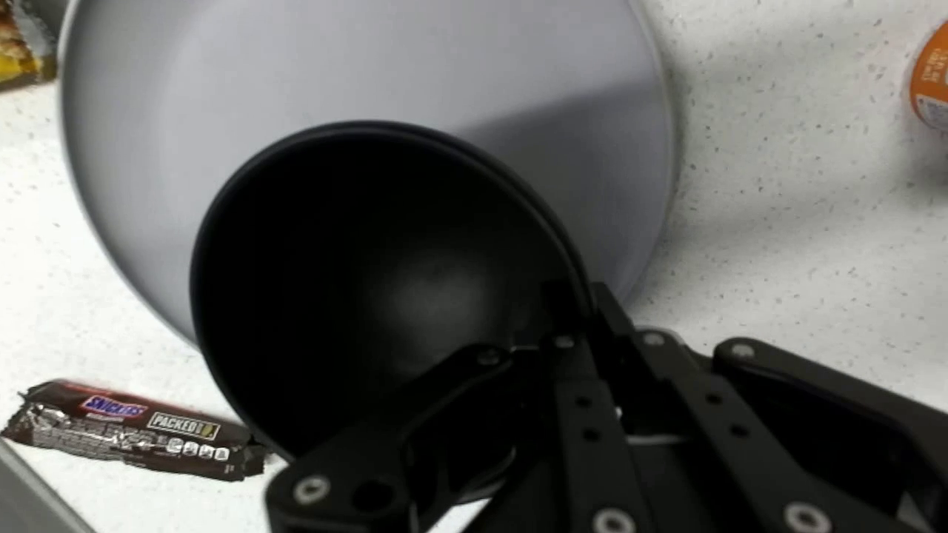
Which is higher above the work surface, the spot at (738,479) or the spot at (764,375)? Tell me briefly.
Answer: Of the spot at (738,479) and the spot at (764,375), the spot at (738,479) is higher.
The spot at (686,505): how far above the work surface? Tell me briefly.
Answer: Measured up from the work surface, the spot at (686,505) is at 190 millimeters.
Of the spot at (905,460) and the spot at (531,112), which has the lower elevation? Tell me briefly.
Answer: Of the spot at (905,460) and the spot at (531,112), the spot at (531,112) is lower.
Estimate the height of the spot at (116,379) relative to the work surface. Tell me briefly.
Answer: Relative to the work surface, the height of the spot at (116,379) is 0 millimeters.
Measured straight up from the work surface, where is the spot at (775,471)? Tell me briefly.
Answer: The spot at (775,471) is 190 millimeters above the work surface.
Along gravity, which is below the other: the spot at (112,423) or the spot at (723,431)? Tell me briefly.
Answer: The one that's lower is the spot at (112,423).
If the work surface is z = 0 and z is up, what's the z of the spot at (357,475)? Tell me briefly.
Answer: Relative to the work surface, the height of the spot at (357,475) is 184 millimeters.
